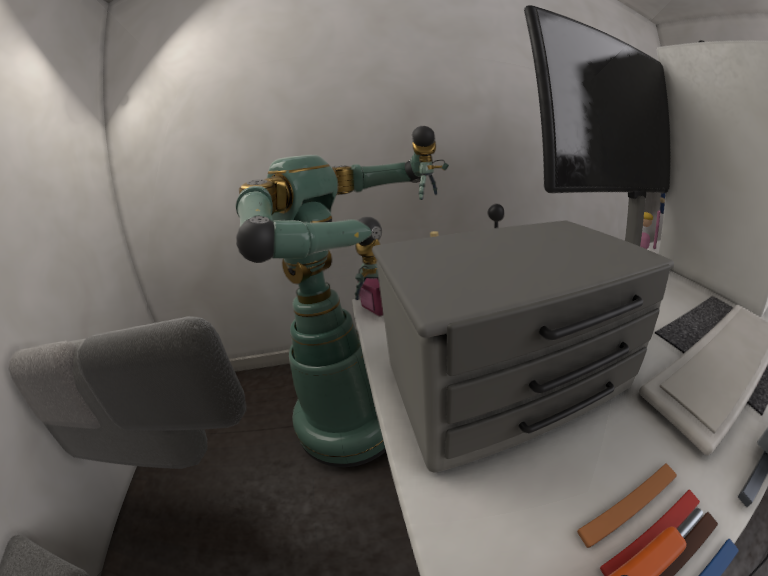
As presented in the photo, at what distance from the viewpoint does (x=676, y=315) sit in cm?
53.8

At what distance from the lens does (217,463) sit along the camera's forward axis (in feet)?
3.65

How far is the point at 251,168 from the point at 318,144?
0.37 meters

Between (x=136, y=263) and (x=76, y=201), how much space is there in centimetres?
58.9

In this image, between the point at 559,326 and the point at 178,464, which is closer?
the point at 559,326

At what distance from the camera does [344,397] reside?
1029 millimetres

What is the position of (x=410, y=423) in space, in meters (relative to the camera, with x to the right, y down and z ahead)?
(0.041, 0.212, 0.438)

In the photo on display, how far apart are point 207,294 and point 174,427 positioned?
115.7cm

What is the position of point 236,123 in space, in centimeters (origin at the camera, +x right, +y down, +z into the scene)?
(-76.7, -85.5, 127.7)

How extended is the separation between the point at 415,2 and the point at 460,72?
1.685 feet

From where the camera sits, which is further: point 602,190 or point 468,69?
point 468,69

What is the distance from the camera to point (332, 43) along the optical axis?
120.1 cm

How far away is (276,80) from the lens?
1231 mm

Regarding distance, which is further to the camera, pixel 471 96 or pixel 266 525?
pixel 471 96

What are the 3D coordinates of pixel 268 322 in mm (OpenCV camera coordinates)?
(-702, 210, 1736)

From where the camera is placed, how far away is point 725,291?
521 mm

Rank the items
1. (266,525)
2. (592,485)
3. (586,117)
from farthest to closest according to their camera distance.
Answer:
(266,525) > (586,117) > (592,485)

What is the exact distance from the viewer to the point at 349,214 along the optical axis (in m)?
1.59

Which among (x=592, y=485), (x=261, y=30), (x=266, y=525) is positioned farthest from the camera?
(x=261, y=30)

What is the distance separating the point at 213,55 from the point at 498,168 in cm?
176.8

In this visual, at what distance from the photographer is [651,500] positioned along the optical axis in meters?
0.21

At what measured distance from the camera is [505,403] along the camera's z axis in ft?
0.97

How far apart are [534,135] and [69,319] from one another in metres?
2.73
